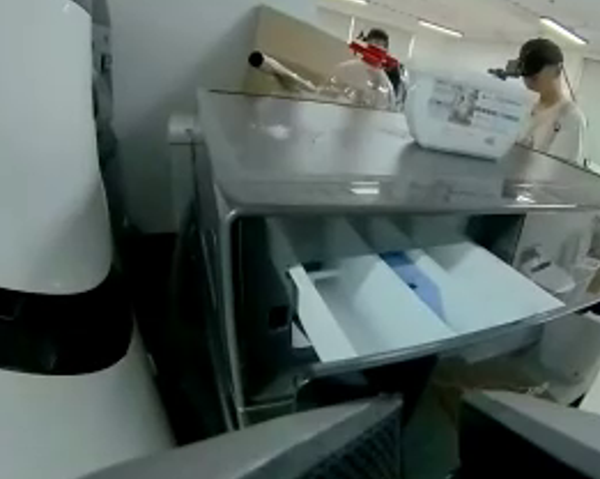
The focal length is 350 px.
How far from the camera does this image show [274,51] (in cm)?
132.8

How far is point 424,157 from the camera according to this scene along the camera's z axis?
1.063 feet

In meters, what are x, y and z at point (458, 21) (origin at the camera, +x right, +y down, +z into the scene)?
(2.038, -3.106, 3.991)

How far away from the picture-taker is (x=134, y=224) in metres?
1.532

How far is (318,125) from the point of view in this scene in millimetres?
406

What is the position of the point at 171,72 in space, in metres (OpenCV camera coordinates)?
(-0.532, -0.631, 1.328)

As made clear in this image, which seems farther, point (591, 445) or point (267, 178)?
point (267, 178)

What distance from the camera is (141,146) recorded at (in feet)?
4.666

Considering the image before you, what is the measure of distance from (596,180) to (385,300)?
0.410 m

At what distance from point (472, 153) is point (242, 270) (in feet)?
1.019

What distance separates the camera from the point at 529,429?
2.70 inches

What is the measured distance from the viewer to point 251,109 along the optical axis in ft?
1.488

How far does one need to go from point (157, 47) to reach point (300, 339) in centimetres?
140.2

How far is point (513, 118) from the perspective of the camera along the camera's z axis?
1.113 feet

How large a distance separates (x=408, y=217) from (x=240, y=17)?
1451 mm

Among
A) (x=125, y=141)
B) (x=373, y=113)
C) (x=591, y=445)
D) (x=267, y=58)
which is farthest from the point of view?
(x=125, y=141)

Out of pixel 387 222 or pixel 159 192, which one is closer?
pixel 387 222

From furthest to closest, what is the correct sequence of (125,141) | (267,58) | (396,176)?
(125,141)
(267,58)
(396,176)

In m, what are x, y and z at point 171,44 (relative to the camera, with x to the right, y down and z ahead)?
(-0.531, -0.720, 1.273)

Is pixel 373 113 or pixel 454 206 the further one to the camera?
pixel 373 113

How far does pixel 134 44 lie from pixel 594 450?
1561 millimetres

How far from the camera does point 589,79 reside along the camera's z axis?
150.27 inches

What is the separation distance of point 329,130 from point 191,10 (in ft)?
4.011
